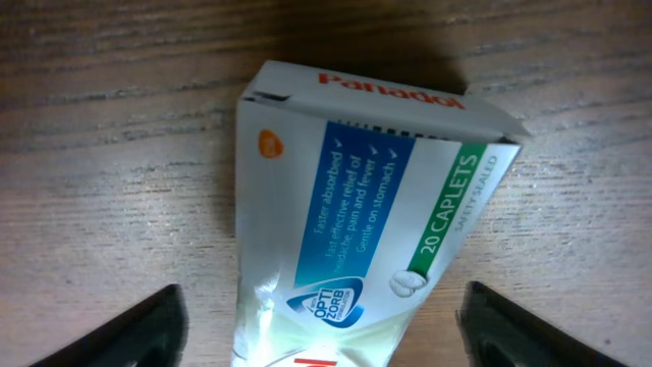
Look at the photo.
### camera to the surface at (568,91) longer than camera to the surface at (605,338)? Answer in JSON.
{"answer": false}

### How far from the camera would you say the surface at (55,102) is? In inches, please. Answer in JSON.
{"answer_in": 3.2}

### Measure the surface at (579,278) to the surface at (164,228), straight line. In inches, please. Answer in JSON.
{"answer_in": 5.7}

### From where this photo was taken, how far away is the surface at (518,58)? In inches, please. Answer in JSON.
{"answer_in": 3.0}

